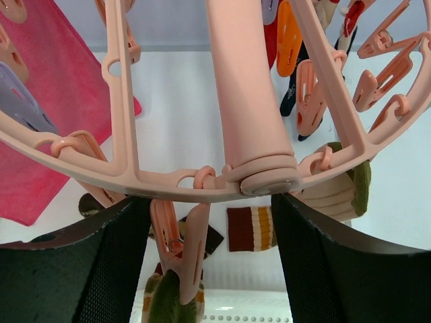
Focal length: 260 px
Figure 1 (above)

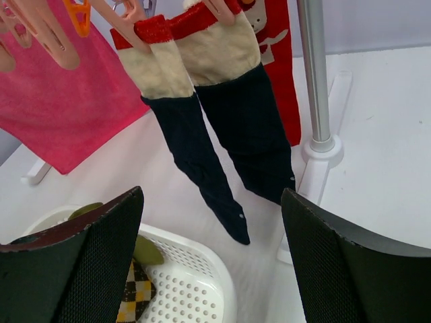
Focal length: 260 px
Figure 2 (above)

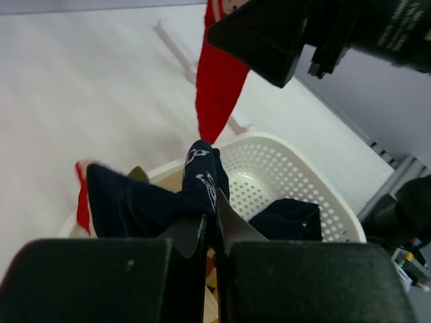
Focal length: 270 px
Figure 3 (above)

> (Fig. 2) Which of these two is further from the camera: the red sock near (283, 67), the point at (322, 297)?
the red sock near (283, 67)
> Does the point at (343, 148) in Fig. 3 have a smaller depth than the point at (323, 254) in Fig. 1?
no
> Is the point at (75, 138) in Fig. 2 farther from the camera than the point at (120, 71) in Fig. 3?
yes
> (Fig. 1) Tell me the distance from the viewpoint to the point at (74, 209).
44.0 centimetres
